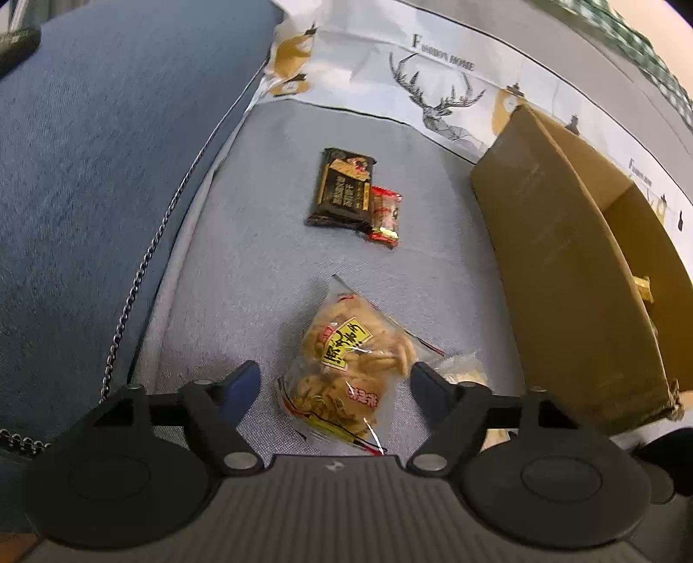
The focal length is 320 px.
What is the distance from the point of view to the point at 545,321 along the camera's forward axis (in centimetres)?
22.9

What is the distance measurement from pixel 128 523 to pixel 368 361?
0.397 ft

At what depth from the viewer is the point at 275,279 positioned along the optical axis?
228mm

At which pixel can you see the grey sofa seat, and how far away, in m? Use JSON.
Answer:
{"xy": [260, 260], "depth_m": 0.233}

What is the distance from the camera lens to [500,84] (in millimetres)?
444

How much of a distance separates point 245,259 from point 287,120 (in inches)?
8.22

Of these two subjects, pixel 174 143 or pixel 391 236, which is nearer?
pixel 174 143

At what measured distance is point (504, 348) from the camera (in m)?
0.251

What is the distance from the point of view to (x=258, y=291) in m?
0.220

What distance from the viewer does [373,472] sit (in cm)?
5.9

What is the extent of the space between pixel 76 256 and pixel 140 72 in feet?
0.339

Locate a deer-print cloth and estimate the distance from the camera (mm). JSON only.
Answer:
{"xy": [433, 87], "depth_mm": 459}

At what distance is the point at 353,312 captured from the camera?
0.532 ft

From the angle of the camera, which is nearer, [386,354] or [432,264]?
[386,354]

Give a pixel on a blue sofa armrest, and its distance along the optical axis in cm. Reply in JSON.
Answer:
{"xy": [108, 152], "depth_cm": 10.6}

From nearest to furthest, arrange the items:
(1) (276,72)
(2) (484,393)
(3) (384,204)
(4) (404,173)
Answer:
(2) (484,393)
(3) (384,204)
(4) (404,173)
(1) (276,72)

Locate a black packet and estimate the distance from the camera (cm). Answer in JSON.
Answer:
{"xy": [344, 189], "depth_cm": 27.5}

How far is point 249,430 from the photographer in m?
0.168

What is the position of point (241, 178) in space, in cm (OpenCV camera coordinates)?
(-8.7, -10.3, 27.6)

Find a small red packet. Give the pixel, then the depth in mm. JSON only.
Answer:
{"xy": [384, 212], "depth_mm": 278}

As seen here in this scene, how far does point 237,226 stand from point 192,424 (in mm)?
197

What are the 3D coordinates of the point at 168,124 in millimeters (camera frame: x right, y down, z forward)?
(-100, -98, 154)
